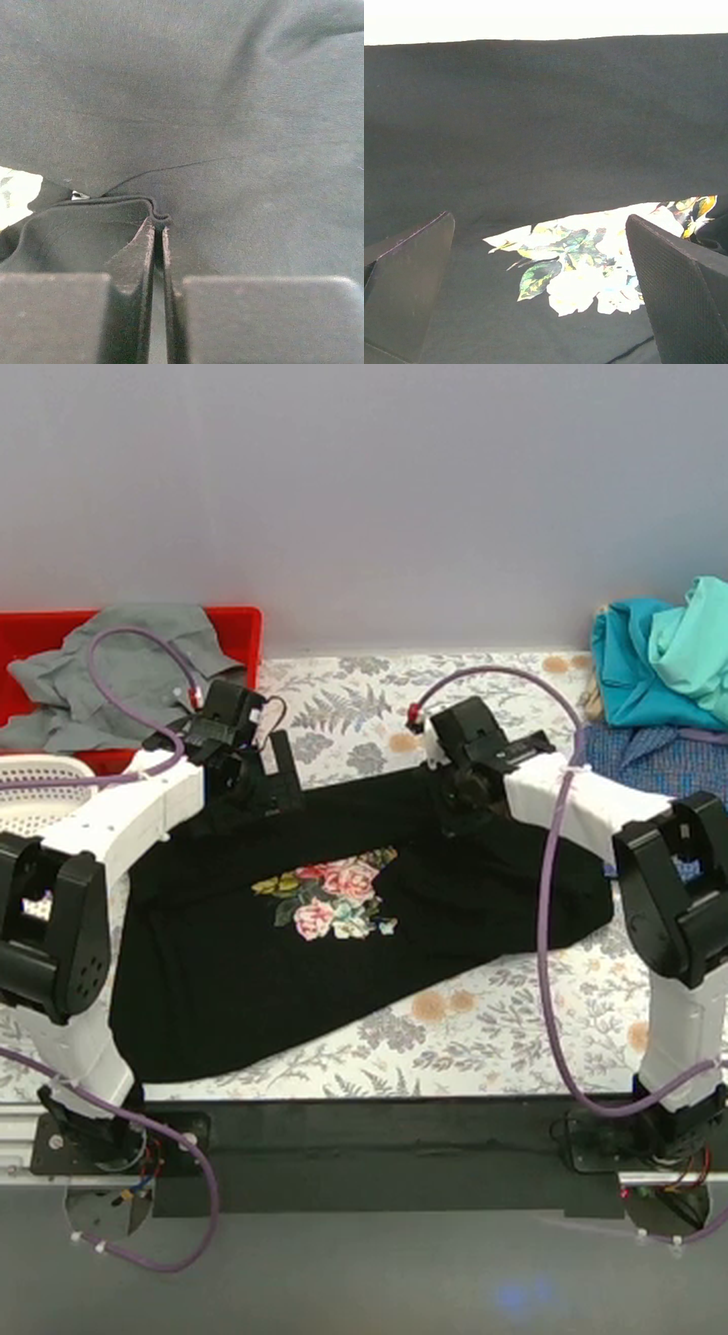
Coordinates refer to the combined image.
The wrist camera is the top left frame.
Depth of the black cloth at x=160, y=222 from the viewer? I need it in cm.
13.7 cm
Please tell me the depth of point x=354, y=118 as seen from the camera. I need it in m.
0.168 m
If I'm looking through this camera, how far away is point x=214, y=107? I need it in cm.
16.6 cm
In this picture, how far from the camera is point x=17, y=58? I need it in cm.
15.1 cm
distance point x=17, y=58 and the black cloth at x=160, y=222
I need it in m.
0.114 m
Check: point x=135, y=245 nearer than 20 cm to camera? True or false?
true
